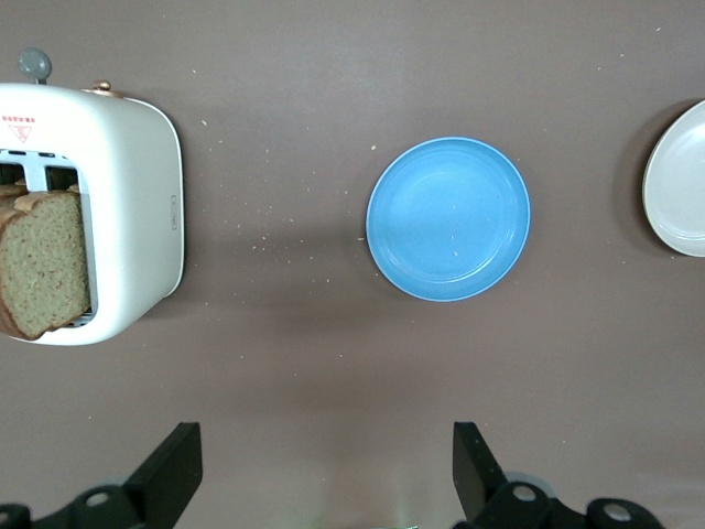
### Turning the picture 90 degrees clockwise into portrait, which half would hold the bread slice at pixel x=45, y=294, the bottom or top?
top

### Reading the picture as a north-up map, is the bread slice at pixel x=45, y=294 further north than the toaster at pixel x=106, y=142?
no

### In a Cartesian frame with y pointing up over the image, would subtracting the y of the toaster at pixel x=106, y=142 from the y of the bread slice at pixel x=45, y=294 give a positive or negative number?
negative

